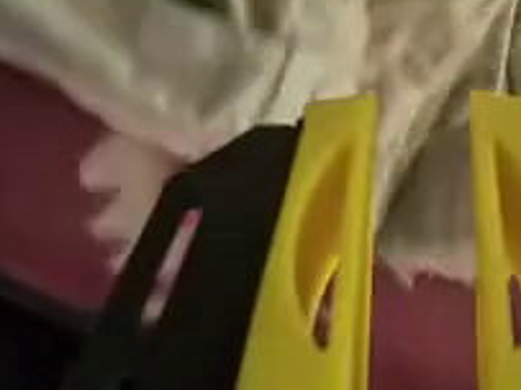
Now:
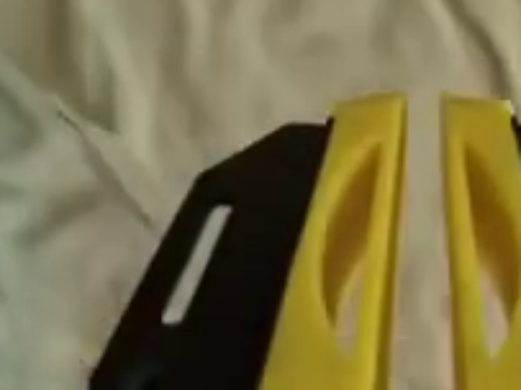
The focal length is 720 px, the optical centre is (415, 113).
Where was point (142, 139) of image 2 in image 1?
out of view
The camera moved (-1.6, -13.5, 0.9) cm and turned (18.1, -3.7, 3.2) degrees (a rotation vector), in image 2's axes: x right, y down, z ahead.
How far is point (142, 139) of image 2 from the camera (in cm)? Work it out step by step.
Same point in image 1: out of view, so can't triangulate
Depth by eye ≈ 28.7 cm
